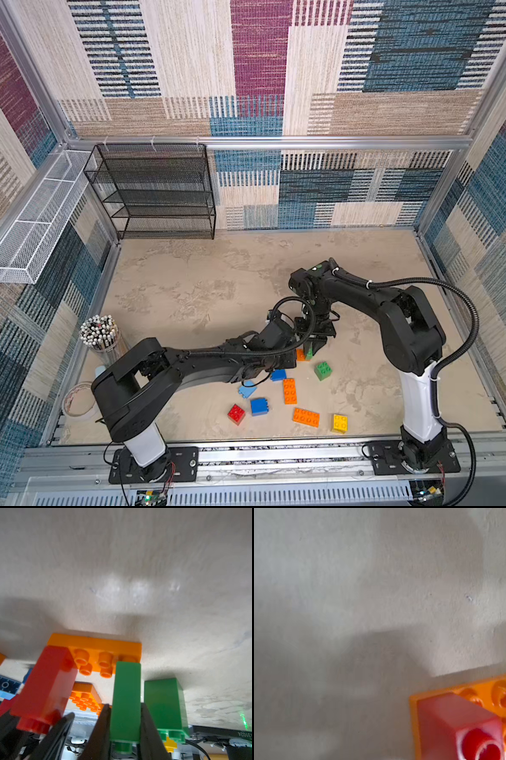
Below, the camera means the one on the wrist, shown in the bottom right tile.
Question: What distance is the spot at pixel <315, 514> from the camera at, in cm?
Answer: 11.3 cm.

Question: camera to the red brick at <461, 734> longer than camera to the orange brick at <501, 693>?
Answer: No.

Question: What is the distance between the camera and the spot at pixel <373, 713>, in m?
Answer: 0.116 m.

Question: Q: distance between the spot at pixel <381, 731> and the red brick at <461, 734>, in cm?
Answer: 4.3 cm.

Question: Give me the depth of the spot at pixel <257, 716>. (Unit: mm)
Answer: 110 mm.

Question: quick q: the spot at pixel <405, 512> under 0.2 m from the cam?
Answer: Yes.

